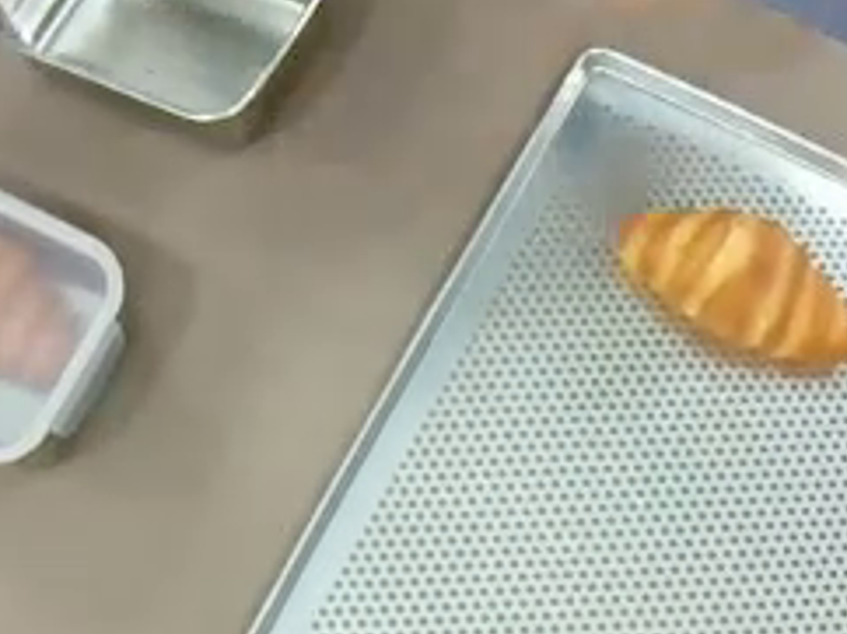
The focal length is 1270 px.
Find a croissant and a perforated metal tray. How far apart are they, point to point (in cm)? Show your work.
Croissant: pixel (726, 271), depth ≈ 64.4 cm
Perforated metal tray: pixel (607, 569), depth ≈ 66.1 cm
Gap across the image ≈ 16.7 cm
Depth gap = 66.1 - 64.4 = 1.7 cm
Straight-line distance = √(gap across the image² + depth gap²) = √(16.7² + 1.7²) = 16.8 cm
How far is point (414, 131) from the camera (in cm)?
71.7
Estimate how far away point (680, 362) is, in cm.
68.3
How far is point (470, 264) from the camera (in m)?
0.694
